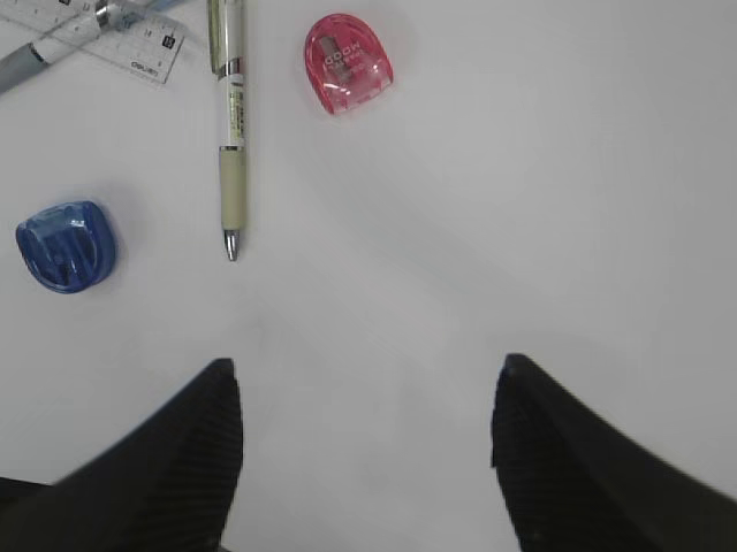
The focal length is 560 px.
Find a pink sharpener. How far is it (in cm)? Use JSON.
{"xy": [349, 68], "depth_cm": 26.4}
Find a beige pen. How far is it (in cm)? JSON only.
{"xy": [234, 158], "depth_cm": 27.0}
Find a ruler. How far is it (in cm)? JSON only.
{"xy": [144, 46], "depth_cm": 26.6}
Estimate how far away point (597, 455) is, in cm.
8.1
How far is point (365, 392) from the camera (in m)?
0.298
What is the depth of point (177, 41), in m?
0.258
